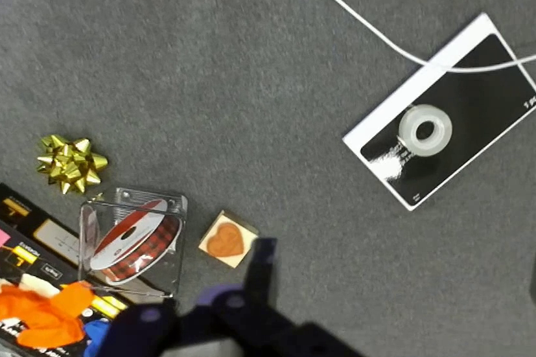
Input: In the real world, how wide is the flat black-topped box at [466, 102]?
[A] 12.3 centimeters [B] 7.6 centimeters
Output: A
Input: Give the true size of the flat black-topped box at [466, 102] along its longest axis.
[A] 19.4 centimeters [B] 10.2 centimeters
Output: A
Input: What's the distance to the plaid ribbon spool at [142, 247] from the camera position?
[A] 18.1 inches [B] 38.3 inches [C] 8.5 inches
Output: A
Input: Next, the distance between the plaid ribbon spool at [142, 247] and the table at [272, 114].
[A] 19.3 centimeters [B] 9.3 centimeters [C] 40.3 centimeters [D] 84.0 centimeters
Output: A
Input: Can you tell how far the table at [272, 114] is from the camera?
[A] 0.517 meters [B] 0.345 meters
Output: A
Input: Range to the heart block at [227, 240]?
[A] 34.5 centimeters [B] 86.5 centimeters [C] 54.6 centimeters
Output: C
